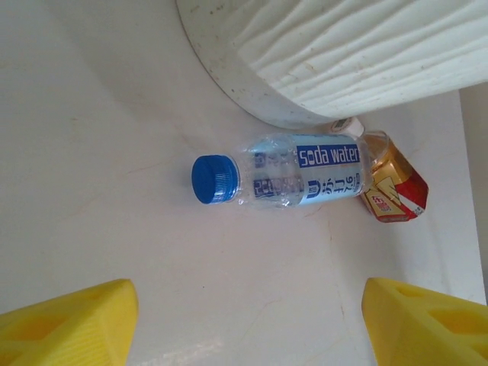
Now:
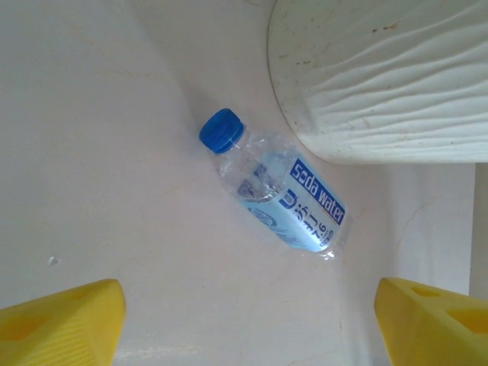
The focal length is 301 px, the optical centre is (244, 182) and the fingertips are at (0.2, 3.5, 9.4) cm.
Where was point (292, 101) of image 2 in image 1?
[219, 63]
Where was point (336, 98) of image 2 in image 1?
[266, 45]
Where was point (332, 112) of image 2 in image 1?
[267, 65]
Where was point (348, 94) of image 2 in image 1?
[278, 36]
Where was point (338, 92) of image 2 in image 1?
[265, 36]
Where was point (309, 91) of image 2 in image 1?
[234, 44]
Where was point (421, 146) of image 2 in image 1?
[385, 82]
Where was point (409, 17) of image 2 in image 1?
out of view
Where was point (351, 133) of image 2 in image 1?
[298, 86]
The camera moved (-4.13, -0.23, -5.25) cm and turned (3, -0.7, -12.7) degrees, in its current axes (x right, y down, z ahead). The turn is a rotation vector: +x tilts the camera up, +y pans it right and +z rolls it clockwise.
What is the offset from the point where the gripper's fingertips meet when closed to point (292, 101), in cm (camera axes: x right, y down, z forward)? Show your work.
Same point in image 1: (219, 63)
Lens distortion: small
Corrected for the turn = (219, 63) rotated by (-3, 0.7, 12.7) degrees = (248, 79)
Parallax in x = 248 - 292 = -44 px
Pixels from centre = 248 - 244 = 4 px
Depth = (focal length * move right - pixels from centre * move ahead) / parallax = (301 * (-4.13) - 4 * (-5.25)) / (-44) = (-1243.13 - (-21)) / (-44) = -1222.13 / (-44) = 27.8 cm
Right of the camera = (x - centre x) * depth / focal length = (292 - 244) * 27.8 / 301 = 4.4 cm
Down from the camera = (y - centre y) * depth / focal length = (101 - 182) * 27.8 / 301 = -7.5 cm
From the fingertips = (right, down, depth) - fingertips = (4.4, -7.5, 27.8) - (0.2, 3.5, 9.4) = (4.2, -11.0, 18.4) cm
Between the fingers? no
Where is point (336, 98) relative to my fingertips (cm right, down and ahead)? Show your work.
Same point in image 1: (266, 45)
Lens distortion: small
Corrected for the turn = (266, 45) rotated by (-3, 0.7, 12.7) degrees = (296, 72)
Parallax in x = 296 - 336 = -40 px
Pixels from centre = 296 - 244 = 52 px
Depth = (focal length * move right - pixels from centre * move ahead) / parallax = (301 * (-4.13) - 52 * (-5.25)) / (-40) = (-1243.13 - (-273)) / (-40) = -970.13 / (-40) = 24.3 cm
Right of the camera = (x - centre x) * depth / focal length = (336 - 244) * 24.3 / 301 = 7.4 cm
Down from the camera = (y - centre y) * depth / focal length = (98 - 182) * 24.3 / 301 = -6.8 cm
From the fingertips = (right, down, depth) - fingertips = (7.4, -6.8, 24.3) - (0.2, 3.5, 9.4) = (7.2, -10.3, 14.9) cm
Between the fingers? no
